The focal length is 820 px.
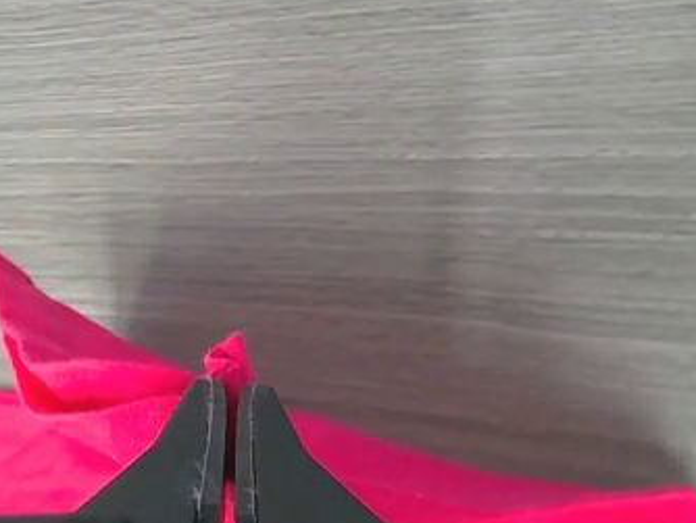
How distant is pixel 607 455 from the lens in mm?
264

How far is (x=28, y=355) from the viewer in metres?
0.20

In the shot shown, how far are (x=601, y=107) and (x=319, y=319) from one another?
0.379 ft

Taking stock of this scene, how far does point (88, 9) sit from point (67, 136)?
0.05 metres

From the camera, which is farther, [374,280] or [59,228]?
[59,228]

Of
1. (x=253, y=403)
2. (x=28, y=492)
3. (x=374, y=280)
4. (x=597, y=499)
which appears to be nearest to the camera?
(x=253, y=403)

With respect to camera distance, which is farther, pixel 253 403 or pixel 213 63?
pixel 213 63

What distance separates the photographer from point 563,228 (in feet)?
0.89

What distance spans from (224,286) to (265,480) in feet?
0.71

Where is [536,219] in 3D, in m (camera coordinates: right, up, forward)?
(0.060, 0.013, 0.274)

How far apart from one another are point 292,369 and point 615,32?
0.15 m

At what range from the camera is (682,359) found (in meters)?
0.26

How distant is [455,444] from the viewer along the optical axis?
0.28 m

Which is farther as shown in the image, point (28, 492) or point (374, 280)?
point (28, 492)

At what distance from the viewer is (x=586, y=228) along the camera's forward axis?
270 millimetres

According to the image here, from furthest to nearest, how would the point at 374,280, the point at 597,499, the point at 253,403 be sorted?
the point at 374,280
the point at 597,499
the point at 253,403

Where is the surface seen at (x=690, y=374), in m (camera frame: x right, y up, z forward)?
(0.103, -0.034, 0.259)

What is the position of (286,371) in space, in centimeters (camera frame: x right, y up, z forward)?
(-2.3, -4.1, 29.7)

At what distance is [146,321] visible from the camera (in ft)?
1.03

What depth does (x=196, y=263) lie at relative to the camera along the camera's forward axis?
1.016 feet

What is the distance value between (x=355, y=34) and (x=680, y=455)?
6.88 inches

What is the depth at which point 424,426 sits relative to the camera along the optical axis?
0.923 feet

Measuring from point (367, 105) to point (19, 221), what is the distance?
0.16 meters
